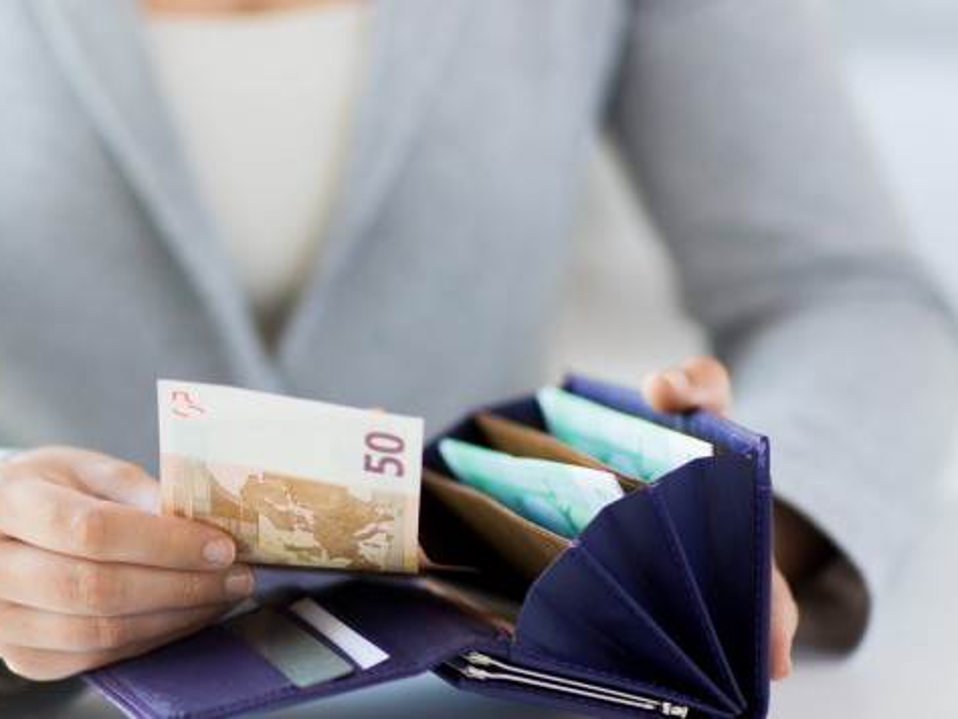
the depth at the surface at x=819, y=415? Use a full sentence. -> Measured from the camera, the surface at x=819, y=415 is 0.846m away.
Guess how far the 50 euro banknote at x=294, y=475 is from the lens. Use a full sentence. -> Along the camera's viewing axis, the 50 euro banknote at x=294, y=475 is 0.639m out.
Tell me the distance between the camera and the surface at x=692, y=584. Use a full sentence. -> From the viewpoint of this photo, the surface at x=692, y=584 is 0.622m away.
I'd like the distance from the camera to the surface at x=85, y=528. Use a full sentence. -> In camera coordinates, the surface at x=85, y=528 has a depth of 0.648m.
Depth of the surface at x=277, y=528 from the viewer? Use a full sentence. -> The range from the camera to the surface at x=277, y=528 is 0.648m.
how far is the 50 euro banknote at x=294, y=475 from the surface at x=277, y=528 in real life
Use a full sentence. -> A straight line from the surface at x=277, y=528 to the 50 euro banknote at x=294, y=475 would be 0.019m long.
